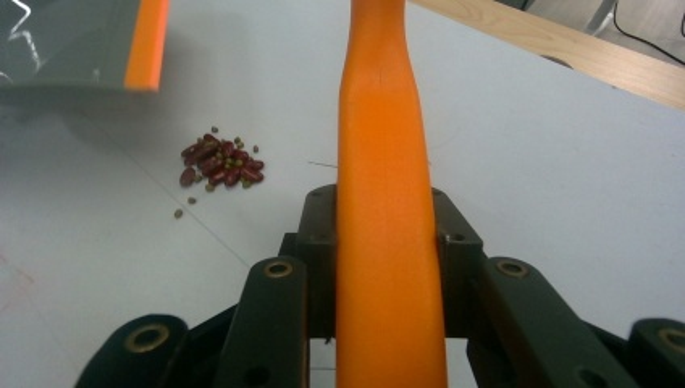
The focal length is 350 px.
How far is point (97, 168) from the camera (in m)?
0.242
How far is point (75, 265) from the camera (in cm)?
20.3
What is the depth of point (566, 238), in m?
0.213
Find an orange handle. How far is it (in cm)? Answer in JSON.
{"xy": [388, 324], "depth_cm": 7.1}
